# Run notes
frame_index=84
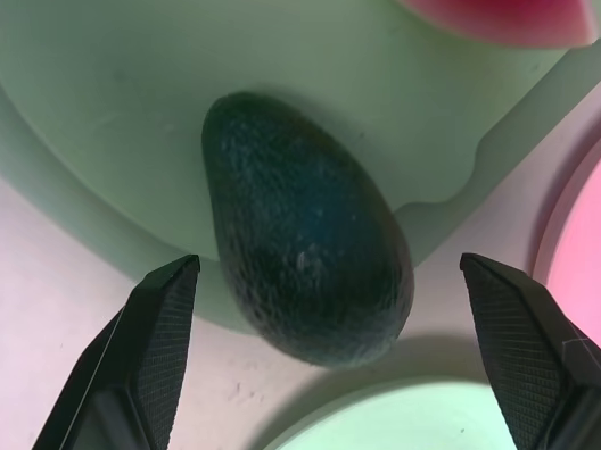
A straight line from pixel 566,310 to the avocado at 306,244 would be 16.2 cm long.
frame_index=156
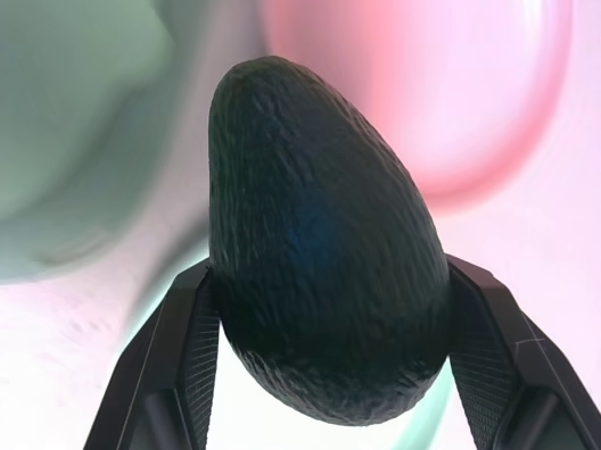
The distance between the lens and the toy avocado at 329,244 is 9.2 cm.
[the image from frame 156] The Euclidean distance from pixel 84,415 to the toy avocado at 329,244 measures 18.0 cm.
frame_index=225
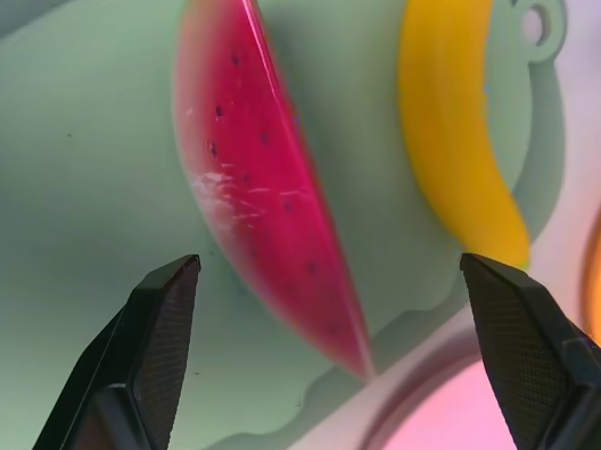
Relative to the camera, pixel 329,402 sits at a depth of 22.0 cm.
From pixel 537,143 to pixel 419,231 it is 8.9 cm.
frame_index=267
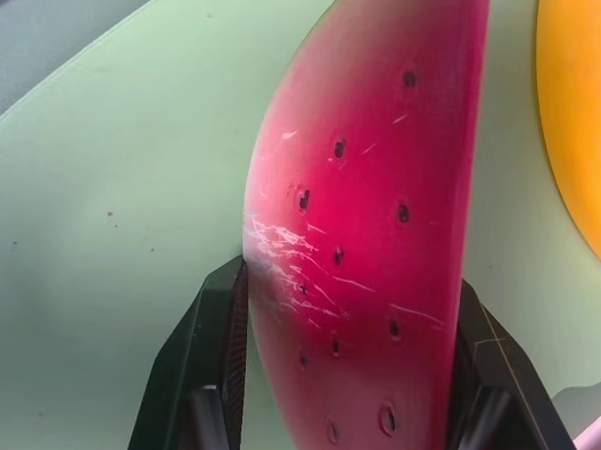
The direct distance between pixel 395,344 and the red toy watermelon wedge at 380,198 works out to 2.8 cm.
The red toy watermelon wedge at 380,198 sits 8.4 cm from the camera.
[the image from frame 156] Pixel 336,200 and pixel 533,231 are 25.8 cm apart.
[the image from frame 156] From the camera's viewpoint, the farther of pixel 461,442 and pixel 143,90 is pixel 461,442.
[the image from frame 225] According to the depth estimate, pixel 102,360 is 8.1 cm from the camera.
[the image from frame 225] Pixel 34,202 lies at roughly 16.3 cm from the camera.
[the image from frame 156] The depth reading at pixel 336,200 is 9.4 cm.
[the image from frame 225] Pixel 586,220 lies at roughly 27.6 cm from the camera.
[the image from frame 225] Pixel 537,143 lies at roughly 24.9 cm from the camera.
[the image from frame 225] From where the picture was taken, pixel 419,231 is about 22.5 cm away.
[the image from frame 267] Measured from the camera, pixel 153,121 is 12.8 cm away.
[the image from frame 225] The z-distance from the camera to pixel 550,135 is 25.2 cm.
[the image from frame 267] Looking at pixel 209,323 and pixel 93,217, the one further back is pixel 93,217.
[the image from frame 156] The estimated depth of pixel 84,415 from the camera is 20.6 cm.
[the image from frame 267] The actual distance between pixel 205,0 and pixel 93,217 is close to 7.0 cm.
